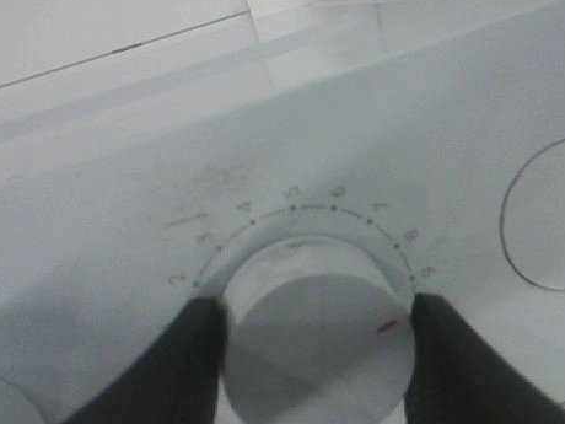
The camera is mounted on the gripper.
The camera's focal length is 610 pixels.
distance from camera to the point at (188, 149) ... 0.116 m
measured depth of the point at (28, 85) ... 0.806 m
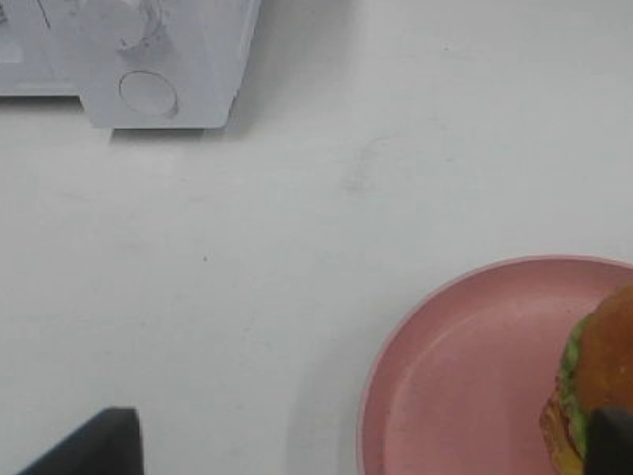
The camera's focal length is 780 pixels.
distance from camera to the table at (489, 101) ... 0.549 m
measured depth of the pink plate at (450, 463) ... 0.363 m
